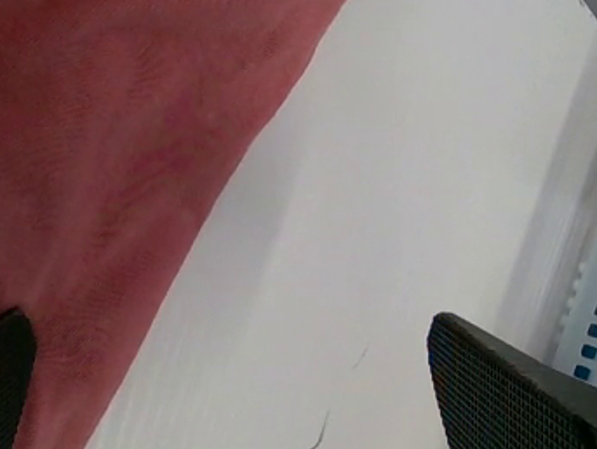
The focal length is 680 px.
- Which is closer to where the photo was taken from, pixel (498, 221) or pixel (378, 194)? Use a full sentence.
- Between pixel (498, 221) and pixel (378, 194), the one closer to the camera is pixel (378, 194).
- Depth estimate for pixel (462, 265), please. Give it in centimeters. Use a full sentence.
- The camera sees pixel (462, 265) at a depth of 28.2 cm.
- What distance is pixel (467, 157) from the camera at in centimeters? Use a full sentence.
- The distance between the lens and pixel (467, 157) is 26.7 cm.
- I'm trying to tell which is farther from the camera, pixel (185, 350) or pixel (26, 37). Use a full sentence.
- Comparing pixel (26, 37) and pixel (185, 350), the more distant object is pixel (185, 350).
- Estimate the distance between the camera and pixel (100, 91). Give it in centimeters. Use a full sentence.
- The image puts pixel (100, 91) at a depth of 12.9 cm.
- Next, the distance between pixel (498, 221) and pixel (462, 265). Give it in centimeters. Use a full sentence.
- The vector from pixel (498, 221) to pixel (462, 265) has a length of 2.8 cm.
